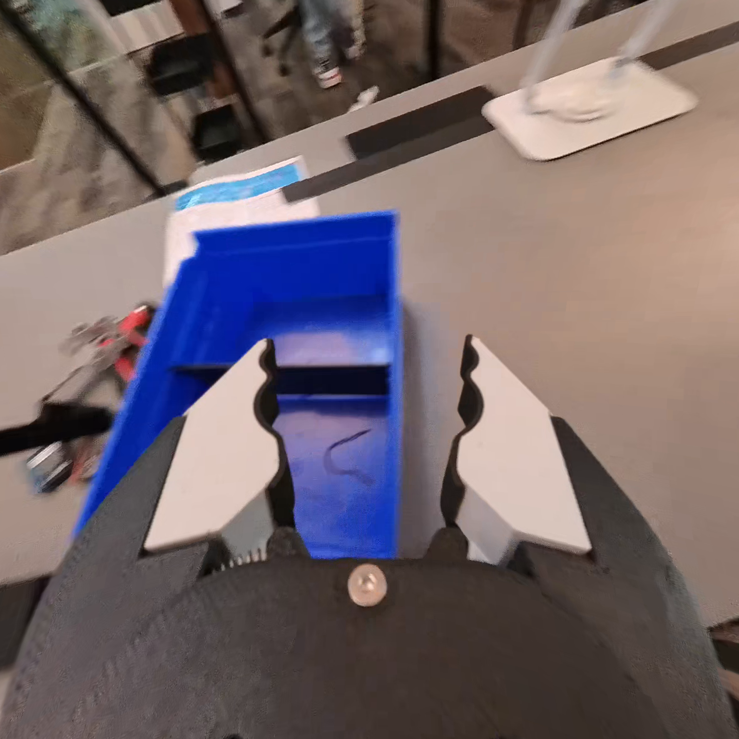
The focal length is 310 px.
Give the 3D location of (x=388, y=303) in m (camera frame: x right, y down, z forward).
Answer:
(0.023, -0.077, 0.361)

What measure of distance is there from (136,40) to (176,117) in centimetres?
130.5

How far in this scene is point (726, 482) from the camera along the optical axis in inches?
9.52

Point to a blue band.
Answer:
[239, 189]

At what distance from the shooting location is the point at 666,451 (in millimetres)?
257

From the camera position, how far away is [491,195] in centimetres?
40.9

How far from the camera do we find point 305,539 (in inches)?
10.81

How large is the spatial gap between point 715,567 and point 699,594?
0.02m

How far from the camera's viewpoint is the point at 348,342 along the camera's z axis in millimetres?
349

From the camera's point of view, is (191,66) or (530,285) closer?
(530,285)

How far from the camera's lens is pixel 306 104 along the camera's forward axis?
6.309ft

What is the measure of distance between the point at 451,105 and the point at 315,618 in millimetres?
672

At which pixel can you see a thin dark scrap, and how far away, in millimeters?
(350, 440), 304 millimeters

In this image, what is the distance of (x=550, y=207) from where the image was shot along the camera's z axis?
1.261 ft

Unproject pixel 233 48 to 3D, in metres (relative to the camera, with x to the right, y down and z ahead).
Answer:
(-1.069, -2.520, 2.436)

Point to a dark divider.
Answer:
(331,376)

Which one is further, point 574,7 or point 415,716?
point 574,7

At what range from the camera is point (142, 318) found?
1.381ft

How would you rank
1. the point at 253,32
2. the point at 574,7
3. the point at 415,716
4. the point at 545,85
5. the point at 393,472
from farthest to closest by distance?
1. the point at 253,32
2. the point at 545,85
3. the point at 574,7
4. the point at 393,472
5. the point at 415,716

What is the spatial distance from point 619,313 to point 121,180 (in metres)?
2.60
